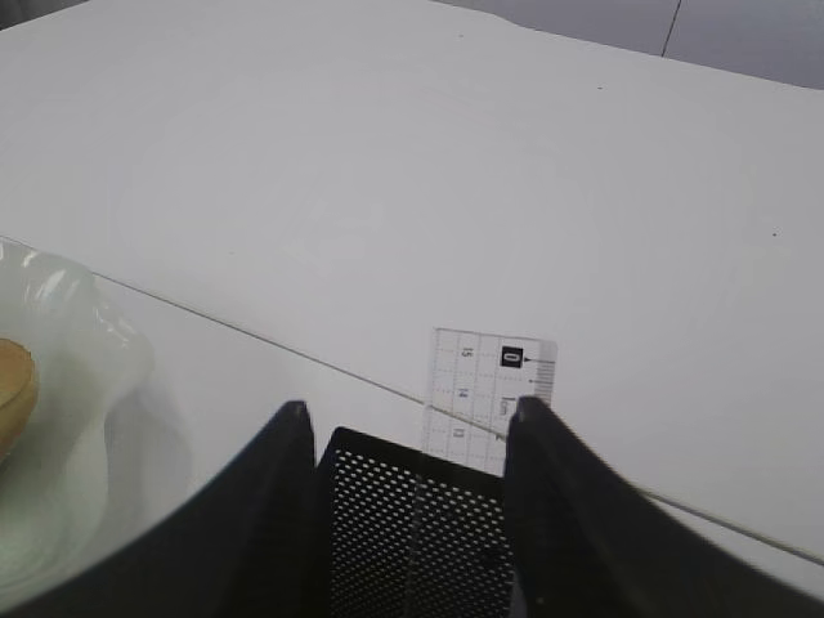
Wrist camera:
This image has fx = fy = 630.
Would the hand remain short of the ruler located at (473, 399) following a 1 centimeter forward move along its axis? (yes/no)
Yes.
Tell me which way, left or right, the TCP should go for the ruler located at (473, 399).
Right.
